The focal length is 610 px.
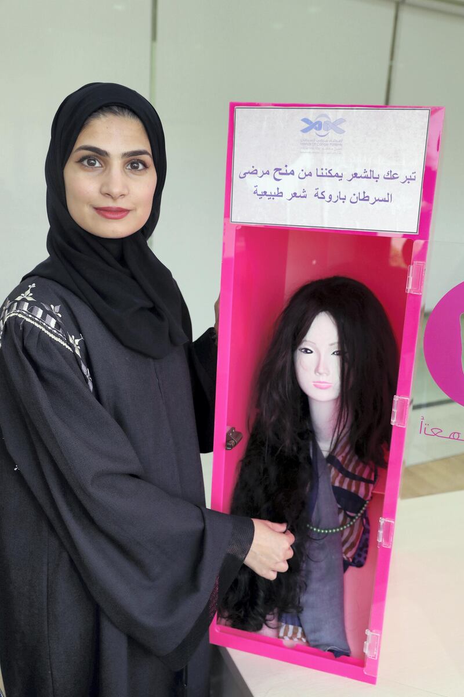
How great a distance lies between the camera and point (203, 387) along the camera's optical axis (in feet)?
4.16

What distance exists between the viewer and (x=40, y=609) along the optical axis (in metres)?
1.03

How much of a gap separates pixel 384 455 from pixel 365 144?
632 millimetres

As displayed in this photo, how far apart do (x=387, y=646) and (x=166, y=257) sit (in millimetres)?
1736

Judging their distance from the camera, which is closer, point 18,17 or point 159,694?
point 159,694

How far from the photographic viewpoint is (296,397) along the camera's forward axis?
1.24 meters

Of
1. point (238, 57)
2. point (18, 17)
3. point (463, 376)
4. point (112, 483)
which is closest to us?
point (112, 483)

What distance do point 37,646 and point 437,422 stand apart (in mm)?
811

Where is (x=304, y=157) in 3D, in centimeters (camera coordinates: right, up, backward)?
(11, 30, -96)

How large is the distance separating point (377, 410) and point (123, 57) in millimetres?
1736

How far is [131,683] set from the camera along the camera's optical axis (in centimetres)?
108

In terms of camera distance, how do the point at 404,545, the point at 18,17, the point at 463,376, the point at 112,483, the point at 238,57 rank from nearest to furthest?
the point at 112,483 < the point at 463,376 < the point at 404,545 < the point at 18,17 < the point at 238,57

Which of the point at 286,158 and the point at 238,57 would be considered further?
the point at 238,57

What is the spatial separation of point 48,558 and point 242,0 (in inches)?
87.7

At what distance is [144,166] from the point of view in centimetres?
105

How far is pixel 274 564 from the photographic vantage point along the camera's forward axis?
1066mm

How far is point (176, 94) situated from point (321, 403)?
5.45 feet

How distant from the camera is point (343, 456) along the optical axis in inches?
49.4

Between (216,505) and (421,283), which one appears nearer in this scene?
(421,283)

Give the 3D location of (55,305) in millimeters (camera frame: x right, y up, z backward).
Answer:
(-270, 66, -939)

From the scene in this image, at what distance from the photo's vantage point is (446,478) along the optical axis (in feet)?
5.23

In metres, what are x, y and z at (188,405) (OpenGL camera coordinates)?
(-0.08, -0.11, -1.15)

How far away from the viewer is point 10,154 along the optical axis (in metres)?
2.12
